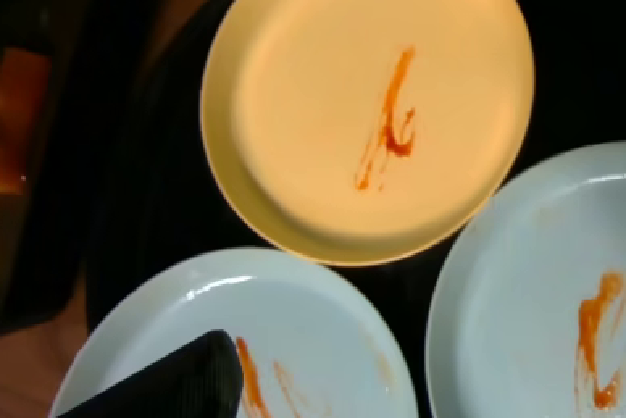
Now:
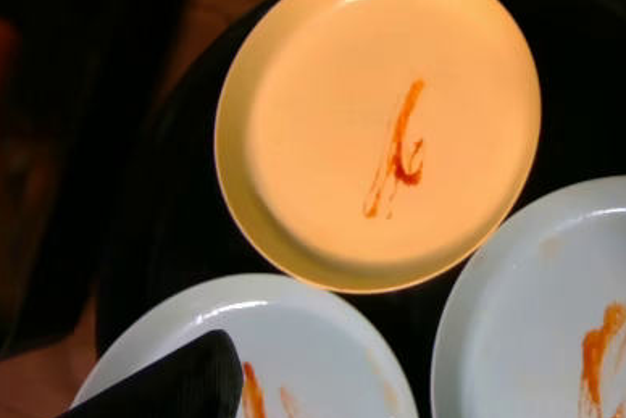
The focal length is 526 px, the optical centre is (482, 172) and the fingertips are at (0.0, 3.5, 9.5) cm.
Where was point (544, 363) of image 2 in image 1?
[540, 333]
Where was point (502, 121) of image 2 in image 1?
[494, 90]
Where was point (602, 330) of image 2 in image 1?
[598, 298]
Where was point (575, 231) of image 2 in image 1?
[569, 199]
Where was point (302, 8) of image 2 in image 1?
out of view
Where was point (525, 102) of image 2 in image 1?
[517, 68]
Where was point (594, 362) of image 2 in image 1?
[590, 330]
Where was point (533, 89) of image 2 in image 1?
[526, 55]
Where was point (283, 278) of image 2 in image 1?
[274, 252]
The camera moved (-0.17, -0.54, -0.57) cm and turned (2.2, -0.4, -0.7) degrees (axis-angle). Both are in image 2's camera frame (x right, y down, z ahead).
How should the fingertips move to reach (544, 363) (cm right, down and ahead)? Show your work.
Same point in image 1: (540, 333)
Lens distortion: small
With the camera's turn undone = (540, 333) rotated by (-2.2, 0.4, 0.7) degrees = (542, 356)
Disparity in y = 356 - 363 = -7 px, too small to triangulate
Depth by eye: about 24.7 cm
Right of the camera = (x - centre x) * depth / focal length = (544 - 482) * 24.7 / 526 = 2.9 cm
Down from the camera = (y - centre y) * depth / focal length = (363 - 172) * 24.7 / 526 = 9.0 cm
Offset = (right, down, depth) - fingertips = (2.9, 9.0, 24.7) - (0.0, 3.5, 9.5) = (2.9, 5.5, 15.2) cm
Would closing now pinch that exact spot? no
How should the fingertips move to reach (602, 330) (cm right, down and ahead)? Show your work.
Same point in image 1: (598, 298)
Lens distortion: small
With the camera's turn undone = (598, 298) rotated by (-2.2, 0.4, 0.7) degrees = (601, 321)
Disparity in y = 321 - 330 = -9 px, too small to triangulate
Depth by eye: about 24.4 cm
Right of the camera = (x - centre x) * depth / focal length = (602 - 482) * 24.4 / 526 = 5.6 cm
Down from the camera = (y - centre y) * depth / focal length = (330 - 172) * 24.4 / 526 = 7.3 cm
Offset = (right, down, depth) - fingertips = (5.6, 7.3, 24.4) - (0.0, 3.5, 9.5) = (5.6, 3.8, 14.9) cm
Would closing now pinch that exact spot? no
